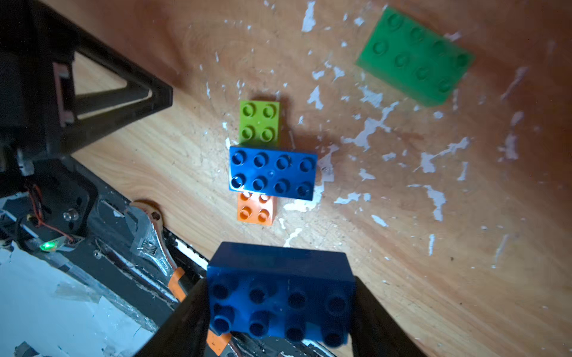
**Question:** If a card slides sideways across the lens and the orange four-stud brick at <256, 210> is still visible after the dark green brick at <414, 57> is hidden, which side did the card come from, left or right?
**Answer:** right

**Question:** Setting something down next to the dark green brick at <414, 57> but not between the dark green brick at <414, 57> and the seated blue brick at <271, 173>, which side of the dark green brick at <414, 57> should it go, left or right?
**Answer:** right

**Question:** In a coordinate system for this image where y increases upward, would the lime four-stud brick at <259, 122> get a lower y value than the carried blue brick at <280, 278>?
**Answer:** no

